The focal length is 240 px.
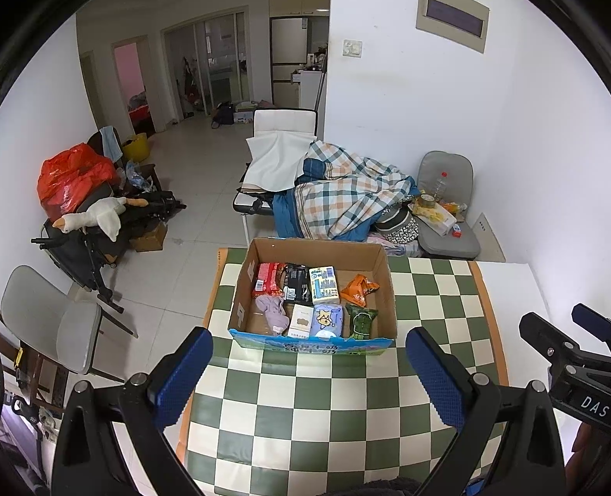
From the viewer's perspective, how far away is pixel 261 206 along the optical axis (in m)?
1.266

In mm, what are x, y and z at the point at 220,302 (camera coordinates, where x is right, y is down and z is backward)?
(-221, 140, -578)

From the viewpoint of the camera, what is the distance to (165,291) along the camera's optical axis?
4.535 feet

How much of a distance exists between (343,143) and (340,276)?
88.1 cm

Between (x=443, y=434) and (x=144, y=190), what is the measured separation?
2305mm

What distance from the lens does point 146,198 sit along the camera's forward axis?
1.576 metres

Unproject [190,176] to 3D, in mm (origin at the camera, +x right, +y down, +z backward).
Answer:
(-1246, -785, -2288)

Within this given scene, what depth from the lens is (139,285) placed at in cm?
140.2

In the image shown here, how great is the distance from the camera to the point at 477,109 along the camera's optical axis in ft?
2.838

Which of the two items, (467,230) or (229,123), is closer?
(467,230)

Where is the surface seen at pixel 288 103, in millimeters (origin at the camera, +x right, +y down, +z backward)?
(-287, -2371, -3370)

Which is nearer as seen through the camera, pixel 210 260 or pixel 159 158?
pixel 210 260

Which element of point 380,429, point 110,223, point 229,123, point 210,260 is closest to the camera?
point 380,429

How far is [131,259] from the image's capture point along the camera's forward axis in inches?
61.20

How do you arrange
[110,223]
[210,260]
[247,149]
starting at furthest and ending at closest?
[247,149] → [210,260] → [110,223]

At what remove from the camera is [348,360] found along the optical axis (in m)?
0.487

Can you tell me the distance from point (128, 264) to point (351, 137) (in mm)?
1848

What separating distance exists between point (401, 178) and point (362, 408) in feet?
3.611

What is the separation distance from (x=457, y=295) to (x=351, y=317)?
0.358 meters

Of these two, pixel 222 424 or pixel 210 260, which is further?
pixel 210 260

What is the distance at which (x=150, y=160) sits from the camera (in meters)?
2.683

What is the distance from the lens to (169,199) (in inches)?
67.68

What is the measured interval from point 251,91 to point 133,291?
3466mm
